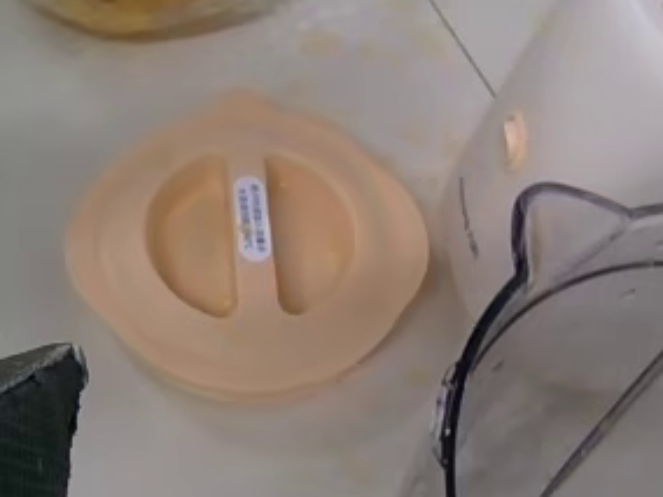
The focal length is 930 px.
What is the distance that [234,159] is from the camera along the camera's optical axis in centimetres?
37.2

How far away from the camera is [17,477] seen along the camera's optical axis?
78mm

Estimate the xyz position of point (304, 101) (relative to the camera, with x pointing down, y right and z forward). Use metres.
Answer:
(-0.066, -0.012, 0.420)

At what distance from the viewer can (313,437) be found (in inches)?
13.11

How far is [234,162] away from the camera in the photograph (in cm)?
37.1

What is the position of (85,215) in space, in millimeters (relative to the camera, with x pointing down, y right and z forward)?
(-12, -94, 351)

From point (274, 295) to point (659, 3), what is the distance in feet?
0.527

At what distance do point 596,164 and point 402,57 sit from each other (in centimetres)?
17.7

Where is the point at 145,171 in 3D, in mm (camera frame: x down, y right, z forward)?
(-30, -73, 363)

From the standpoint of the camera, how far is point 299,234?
0.364 m

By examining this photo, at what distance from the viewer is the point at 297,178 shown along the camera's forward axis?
377 millimetres

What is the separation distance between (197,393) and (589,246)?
0.614ft

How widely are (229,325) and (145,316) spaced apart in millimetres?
31

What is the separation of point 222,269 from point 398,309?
69mm

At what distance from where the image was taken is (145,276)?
340 mm

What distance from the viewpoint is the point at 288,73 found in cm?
42.7

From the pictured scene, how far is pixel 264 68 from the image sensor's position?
426mm

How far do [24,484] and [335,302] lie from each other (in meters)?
0.268
